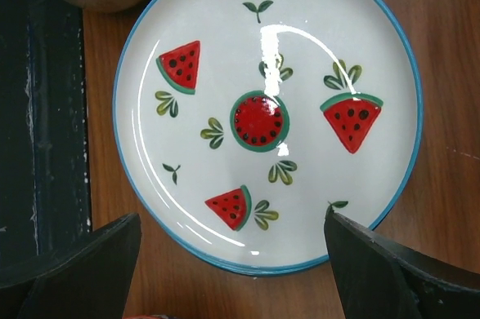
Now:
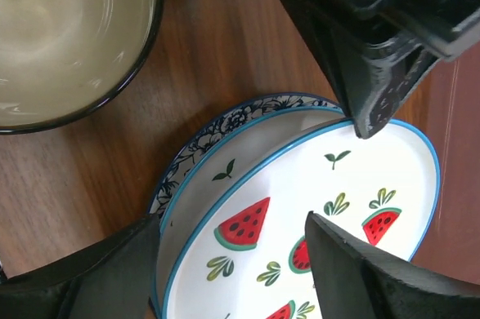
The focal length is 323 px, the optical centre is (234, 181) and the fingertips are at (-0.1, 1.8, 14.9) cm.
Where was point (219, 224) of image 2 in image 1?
[159, 55]
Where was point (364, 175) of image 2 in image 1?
[304, 35]
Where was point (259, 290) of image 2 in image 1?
[205, 149]
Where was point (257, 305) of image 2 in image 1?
[205, 170]
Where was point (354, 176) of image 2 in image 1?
[290, 35]
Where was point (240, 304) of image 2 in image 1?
[188, 159]
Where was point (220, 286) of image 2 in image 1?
[168, 126]
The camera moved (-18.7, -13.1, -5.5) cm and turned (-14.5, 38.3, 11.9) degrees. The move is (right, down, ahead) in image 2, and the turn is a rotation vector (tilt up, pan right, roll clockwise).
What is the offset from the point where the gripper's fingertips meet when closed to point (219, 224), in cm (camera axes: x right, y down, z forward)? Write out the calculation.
Same point in image 1: (159, 55)
Lens distortion: small
Without the rotation = (159, 55) rotated by (14.5, -38.3, -11.9) degrees = (-312, -121)
Shift in x = -312 - 219 = -531 px
Pixels from centre = -312 - 234 = -546 px
Depth = (focal length * move right - pixels from centre * move ahead) / shift = (323 * (-18.7) - (-546) * (-5.5)) / (-531) = (-6040.1 - 3003) / (-531) = -9043.1 / (-531) = 17.0 cm
Right of the camera = (x - centre x) * depth / focal length = (219 - 234) * 17.0 / 323 = -0.8 cm
Down from the camera = (y - centre y) * depth / focal length = (224 - 181) * 17.0 / 323 = 2.3 cm
From the fingertips = (right, down, depth) - fingertips = (-0.8, 2.3, 17.0) - (-0.1, 1.8, 14.9) = (-0.7, 0.5, 2.1) cm
Would closing now pinch that exact spot? no
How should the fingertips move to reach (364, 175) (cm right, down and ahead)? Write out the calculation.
Same point in image 1: (304, 35)
Lens distortion: small
Without the rotation = (304, 35) rotated by (14.5, -38.3, -11.9) degrees = (11, -100)
Shift in x = 11 - 364 = -353 px
Pixels from centre = 11 - 234 = -223 px
Depth = (focal length * move right - pixels from centre * move ahead) / shift = (323 * (-18.7) - (-223) * (-5.5)) / (-353) = (-6040.1 - 1226.5) / (-353) = -7266.6 / (-353) = 20.6 cm
Right of the camera = (x - centre x) * depth / focal length = (364 - 234) * 20.6 / 323 = 8.3 cm
Down from the camera = (y - centre y) * depth / focal length = (175 - 181) * 20.6 / 323 = -0.4 cm
From the fingertips = (right, down, depth) - fingertips = (8.3, -0.4, 20.6) - (-0.1, 1.8, 14.9) = (8.4, -2.2, 5.7) cm
Would closing now pinch that exact spot? no
